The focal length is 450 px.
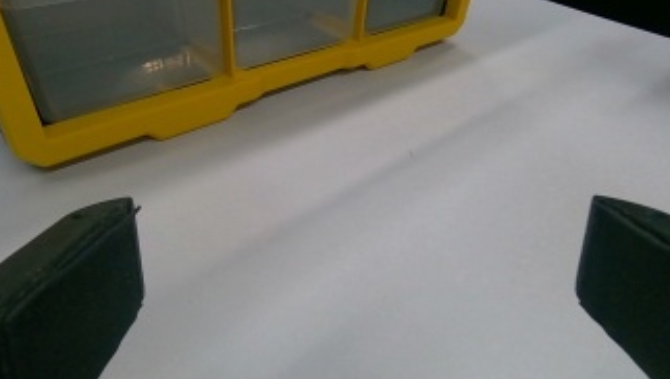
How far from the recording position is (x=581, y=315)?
8.35 inches

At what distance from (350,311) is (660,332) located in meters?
0.135

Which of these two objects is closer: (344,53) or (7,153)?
(7,153)

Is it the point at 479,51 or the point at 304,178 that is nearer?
the point at 304,178

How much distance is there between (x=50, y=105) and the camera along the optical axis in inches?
9.19

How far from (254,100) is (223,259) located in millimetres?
152

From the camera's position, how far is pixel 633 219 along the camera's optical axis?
8.0 cm

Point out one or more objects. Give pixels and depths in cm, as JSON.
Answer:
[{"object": "yellow organizer", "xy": [182, 113], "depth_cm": 27.7}]

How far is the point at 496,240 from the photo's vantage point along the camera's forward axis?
0.802 feet

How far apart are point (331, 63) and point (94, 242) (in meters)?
0.302

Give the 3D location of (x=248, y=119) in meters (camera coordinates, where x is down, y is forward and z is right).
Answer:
(-0.048, 0.309, -0.060)

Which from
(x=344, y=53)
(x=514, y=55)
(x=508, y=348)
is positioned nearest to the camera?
(x=508, y=348)

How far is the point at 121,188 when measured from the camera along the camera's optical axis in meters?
0.243

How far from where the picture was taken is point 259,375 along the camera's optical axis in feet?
0.562

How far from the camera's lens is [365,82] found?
0.371 meters

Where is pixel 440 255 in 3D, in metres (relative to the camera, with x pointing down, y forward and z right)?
(0.033, 0.232, 0.053)

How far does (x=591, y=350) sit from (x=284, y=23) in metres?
0.262

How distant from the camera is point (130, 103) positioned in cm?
26.3
